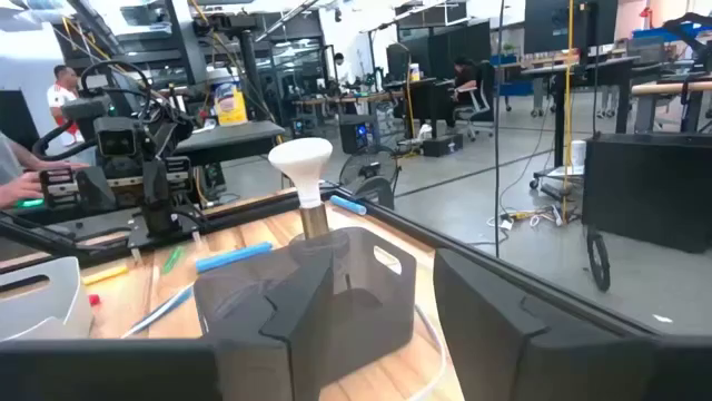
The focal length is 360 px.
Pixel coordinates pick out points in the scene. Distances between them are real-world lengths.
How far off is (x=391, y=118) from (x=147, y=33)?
3.44 metres

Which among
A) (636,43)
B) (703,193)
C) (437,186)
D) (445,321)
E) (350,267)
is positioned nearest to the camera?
(445,321)

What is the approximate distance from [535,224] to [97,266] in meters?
2.52

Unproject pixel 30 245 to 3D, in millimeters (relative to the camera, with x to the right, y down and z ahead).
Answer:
(-546, 72, 604)

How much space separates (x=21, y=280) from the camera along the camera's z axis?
0.46 meters

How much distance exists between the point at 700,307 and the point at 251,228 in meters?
1.88

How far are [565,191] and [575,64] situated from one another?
2.840ft

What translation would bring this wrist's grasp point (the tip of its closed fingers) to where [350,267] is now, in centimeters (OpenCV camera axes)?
(-1.2, 6.0, 32.9)

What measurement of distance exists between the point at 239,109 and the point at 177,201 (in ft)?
2.40

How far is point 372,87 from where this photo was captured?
5.16 metres

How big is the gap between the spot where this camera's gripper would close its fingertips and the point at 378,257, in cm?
31.8

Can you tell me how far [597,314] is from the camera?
334 millimetres

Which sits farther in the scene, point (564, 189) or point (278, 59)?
point (278, 59)

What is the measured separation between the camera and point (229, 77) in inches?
53.23

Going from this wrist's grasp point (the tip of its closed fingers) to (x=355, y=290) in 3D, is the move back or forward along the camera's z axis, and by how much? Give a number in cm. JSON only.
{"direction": "forward", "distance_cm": 34.1}

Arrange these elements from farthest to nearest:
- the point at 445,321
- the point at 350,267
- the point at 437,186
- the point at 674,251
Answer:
the point at 437,186 > the point at 674,251 > the point at 350,267 > the point at 445,321

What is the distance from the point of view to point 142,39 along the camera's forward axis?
4492 millimetres

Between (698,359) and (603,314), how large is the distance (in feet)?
1.22

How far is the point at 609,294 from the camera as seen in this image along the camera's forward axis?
1.66 meters

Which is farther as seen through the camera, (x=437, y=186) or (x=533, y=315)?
(x=437, y=186)

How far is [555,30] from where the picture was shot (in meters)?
2.11

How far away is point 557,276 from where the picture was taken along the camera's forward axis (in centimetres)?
187.1

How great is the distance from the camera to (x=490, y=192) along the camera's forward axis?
10.453 ft

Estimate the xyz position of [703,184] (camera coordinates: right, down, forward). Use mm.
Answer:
(1666, -90, 1688)

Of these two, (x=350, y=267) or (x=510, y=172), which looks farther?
(x=510, y=172)

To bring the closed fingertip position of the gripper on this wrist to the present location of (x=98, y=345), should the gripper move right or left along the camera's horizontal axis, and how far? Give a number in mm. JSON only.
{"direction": "left", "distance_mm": 35}

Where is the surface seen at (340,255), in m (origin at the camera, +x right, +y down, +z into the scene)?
(-0.013, 0.062, 0.428)
